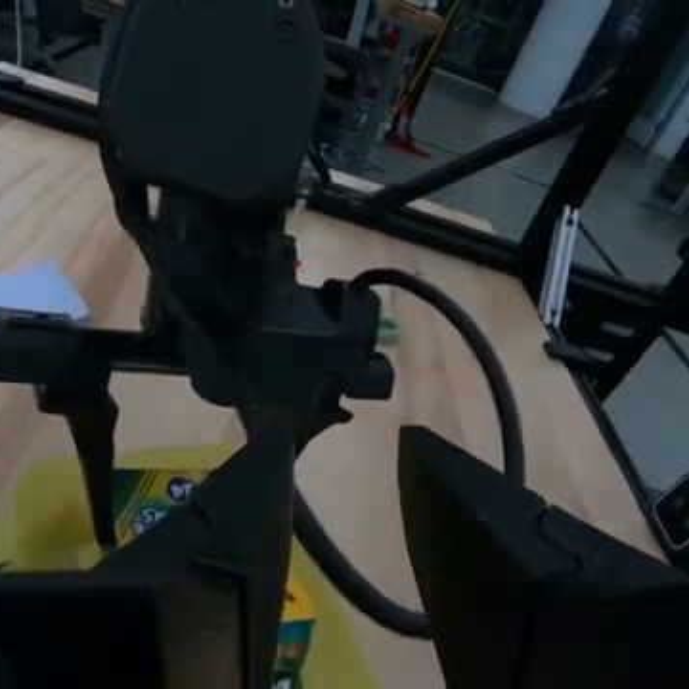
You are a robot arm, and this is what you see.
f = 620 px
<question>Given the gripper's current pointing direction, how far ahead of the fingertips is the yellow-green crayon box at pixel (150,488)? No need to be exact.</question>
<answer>17 centimeters</answer>
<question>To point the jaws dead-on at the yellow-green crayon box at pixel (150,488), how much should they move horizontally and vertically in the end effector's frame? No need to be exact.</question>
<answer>left 8 centimeters / down 12 centimeters</answer>
